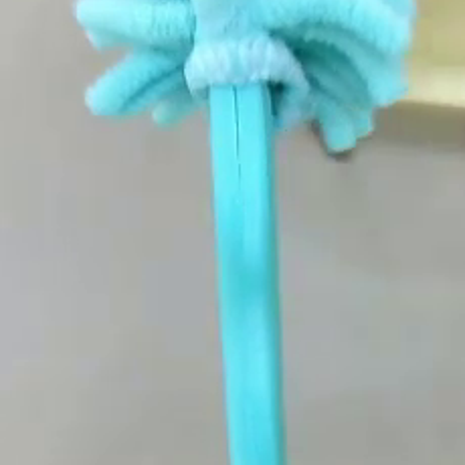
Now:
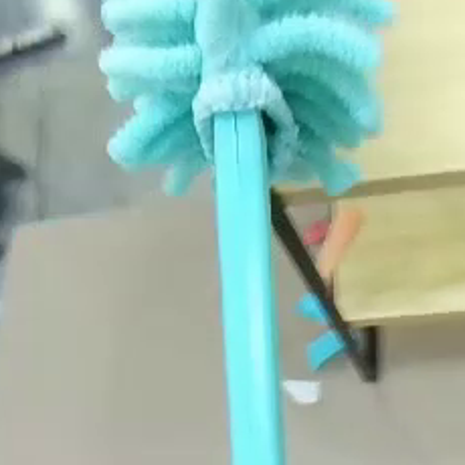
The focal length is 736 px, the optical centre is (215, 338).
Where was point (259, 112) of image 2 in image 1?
moved
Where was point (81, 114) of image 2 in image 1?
out of view
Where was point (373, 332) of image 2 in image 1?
hidden
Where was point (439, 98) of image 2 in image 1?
out of view
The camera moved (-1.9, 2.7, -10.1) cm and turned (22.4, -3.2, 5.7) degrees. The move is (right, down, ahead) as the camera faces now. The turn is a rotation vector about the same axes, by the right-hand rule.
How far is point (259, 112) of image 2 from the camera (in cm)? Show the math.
In image 1: it moved, so can't triangulate
Depth ≈ 13.3 cm
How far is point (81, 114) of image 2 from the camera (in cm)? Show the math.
In image 1: out of view, so can't triangulate
Depth ≈ 210.7 cm
